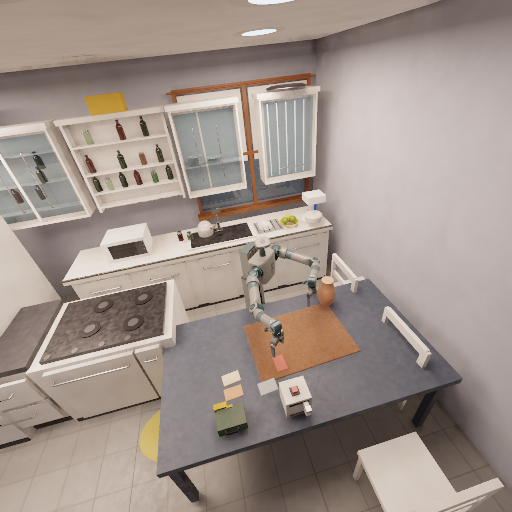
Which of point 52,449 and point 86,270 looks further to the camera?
point 86,270

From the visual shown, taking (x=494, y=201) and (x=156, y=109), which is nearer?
(x=494, y=201)

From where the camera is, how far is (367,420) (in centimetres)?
243.6

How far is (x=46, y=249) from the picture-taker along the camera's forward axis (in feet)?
12.813

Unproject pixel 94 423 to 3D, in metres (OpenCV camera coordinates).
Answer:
(-1.631, 1.691, 2.656)

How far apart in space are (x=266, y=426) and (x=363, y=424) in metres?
1.172

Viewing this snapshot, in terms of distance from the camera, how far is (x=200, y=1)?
1.073m

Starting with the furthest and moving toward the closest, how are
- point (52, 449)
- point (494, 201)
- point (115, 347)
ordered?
point (52, 449)
point (115, 347)
point (494, 201)

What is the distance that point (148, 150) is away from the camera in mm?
3103

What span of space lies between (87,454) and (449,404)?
3.350 m

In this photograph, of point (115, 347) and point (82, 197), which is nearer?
point (115, 347)

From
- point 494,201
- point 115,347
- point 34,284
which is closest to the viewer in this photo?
point 494,201

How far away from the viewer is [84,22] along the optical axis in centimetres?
118.1

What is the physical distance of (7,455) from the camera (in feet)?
8.186

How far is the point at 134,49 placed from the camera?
2.245 m

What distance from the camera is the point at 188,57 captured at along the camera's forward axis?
3.076 meters

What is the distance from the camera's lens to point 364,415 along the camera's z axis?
2.473 meters

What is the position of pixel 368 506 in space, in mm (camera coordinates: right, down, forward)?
(842, 1875, 1968)

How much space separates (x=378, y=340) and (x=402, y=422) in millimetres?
858

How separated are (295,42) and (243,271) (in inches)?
113.79

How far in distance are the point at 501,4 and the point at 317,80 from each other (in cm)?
233.9

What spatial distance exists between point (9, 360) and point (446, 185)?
12.472ft

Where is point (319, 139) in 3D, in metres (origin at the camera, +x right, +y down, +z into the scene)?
(0.909, -1.668, 3.767)
